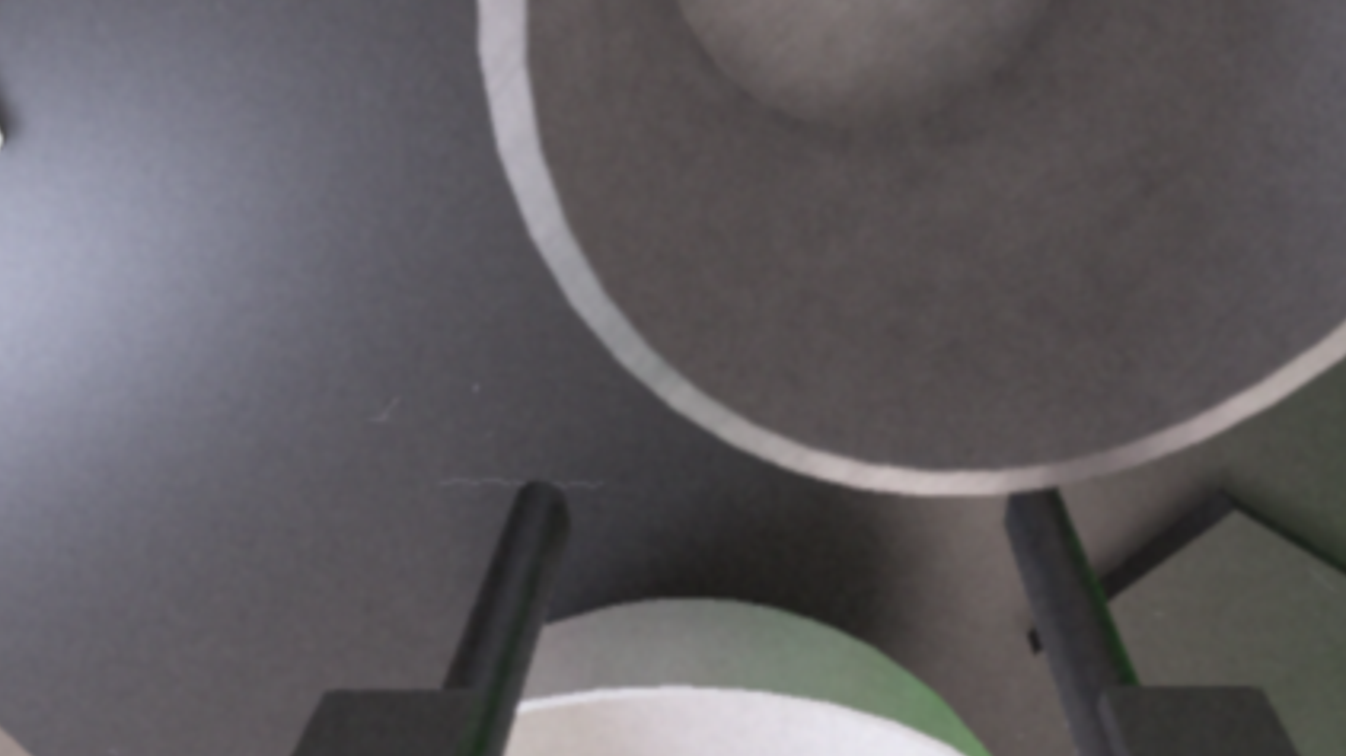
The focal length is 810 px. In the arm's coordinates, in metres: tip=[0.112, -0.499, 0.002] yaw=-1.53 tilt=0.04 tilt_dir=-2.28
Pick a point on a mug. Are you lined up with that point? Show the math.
Mug: pixel (1028, 94)
Where the gripper would land: (775, 287)
Error right in the image ≈ 0.044 m
Error up in the image ≈ 0.050 m
Image right, in the arm's axes = (cos(yaw), sin(yaw)) = (cos(-1.53), sin(-1.53)) = (0.041, -0.999)
Image up, in the arm's axes = (-sin(yaw), cos(yaw)) = (0.999, 0.041)
Move = error right × image right + error up × image up = 0.044 × (0.041, -0.999) + 0.050 × (0.999, 0.041) = (0.052, -0.042) m
Target = tip + move = (0.112, -0.499) + (0.052, -0.042) = (0.164, -0.541) m
Length of the move = √(0.052² + (-0.042)²) = 0.067 m
Lined up (within 0.02 m)? 0.067 ≥ 0.02, so no
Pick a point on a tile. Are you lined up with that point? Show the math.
Tile: pixel (1232, 601)
Where the gripper would land: (775, 287)
Error right in the image ≈ 0.138 m
Error up in the image ≈ -0.108 m
Image right, in the arm's axes = (cos(yaw), sin(yaw)) = (cos(-1.53), sin(-1.53)) = (0.041, -0.999)
Image up, in the arm's axes = (-sin(yaw), cos(yaw)) = (0.999, 0.041)
Move = error right × image right + error up × image up = 0.138 × (0.041, -0.999) + (-0.108) × (0.999, 0.041) = (-0.102, -0.142) m
Target = tip + move = (0.112, -0.499) + (-0.102, -0.142) = (0.010, -0.641) m
Length of the move = √((-0.102)² + (-0.142)²) = 0.175 m
Lined up (within 0.02 m)? 0.175 ≥ 0.02, so no
